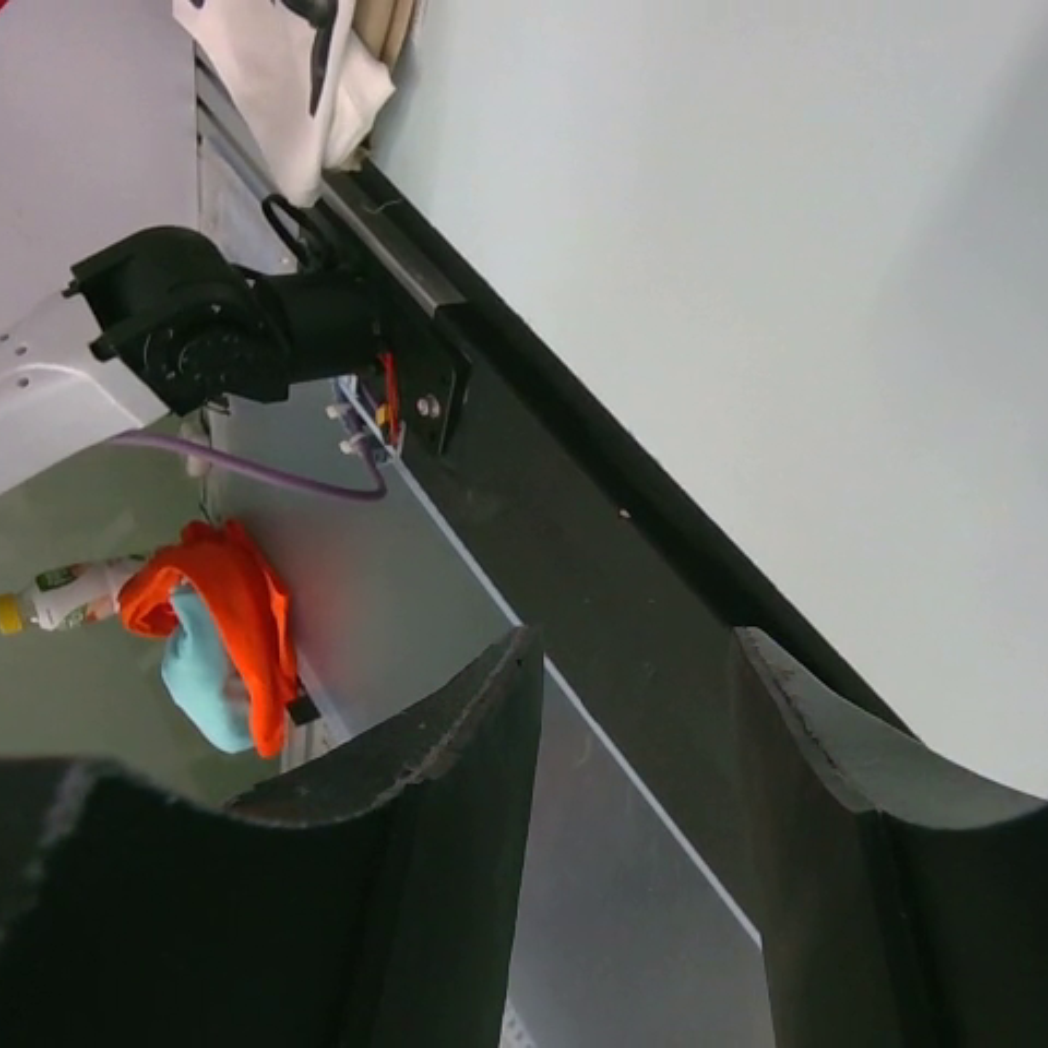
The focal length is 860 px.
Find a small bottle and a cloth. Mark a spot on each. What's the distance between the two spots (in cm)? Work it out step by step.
Small bottle: at (77, 594), depth ≈ 86.8 cm
Cloth: at (219, 562), depth ≈ 79.5 cm
Offset across the image ≈ 18.8 cm
Depth offset = 86.8 - 79.5 = 7.3 cm
Distance = √(offset across the image² + depth offset²) = √(18.8² + 7.3²) = 20.2 cm
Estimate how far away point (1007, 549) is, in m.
0.26
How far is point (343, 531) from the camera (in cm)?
65.1
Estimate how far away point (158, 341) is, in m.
0.41
